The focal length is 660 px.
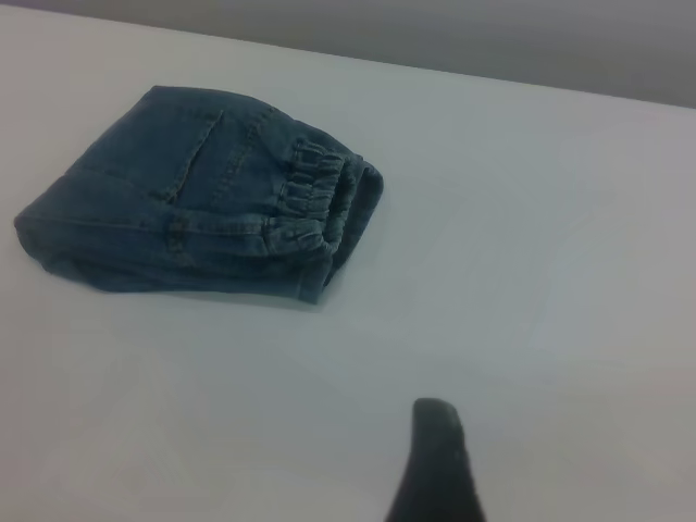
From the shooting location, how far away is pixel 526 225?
1.990 ft

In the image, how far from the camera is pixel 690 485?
1.486ft

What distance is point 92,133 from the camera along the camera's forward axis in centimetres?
68.3

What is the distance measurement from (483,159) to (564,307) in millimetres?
189

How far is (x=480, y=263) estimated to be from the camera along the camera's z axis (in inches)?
22.73

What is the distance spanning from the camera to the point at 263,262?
1.669 ft

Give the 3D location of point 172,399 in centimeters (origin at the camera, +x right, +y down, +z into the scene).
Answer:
(-12.4, 9.7, 48.4)

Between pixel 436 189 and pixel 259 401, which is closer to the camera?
pixel 259 401

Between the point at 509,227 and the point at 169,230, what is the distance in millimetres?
301

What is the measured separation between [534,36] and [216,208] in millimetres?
470

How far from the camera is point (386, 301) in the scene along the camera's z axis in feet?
1.81

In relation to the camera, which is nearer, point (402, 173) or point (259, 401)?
point (259, 401)

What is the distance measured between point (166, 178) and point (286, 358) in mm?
175

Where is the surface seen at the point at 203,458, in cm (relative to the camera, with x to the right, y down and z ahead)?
(-9.5, 13.2, 45.8)

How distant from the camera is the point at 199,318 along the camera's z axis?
0.53 meters

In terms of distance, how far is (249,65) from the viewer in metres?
0.77

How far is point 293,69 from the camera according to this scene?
76.6 cm

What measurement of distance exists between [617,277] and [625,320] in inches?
1.73

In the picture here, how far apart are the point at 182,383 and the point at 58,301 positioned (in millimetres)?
131

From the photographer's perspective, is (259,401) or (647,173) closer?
(259,401)

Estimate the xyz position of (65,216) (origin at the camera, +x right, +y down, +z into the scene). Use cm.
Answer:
(-21.5, -3.9, 52.0)
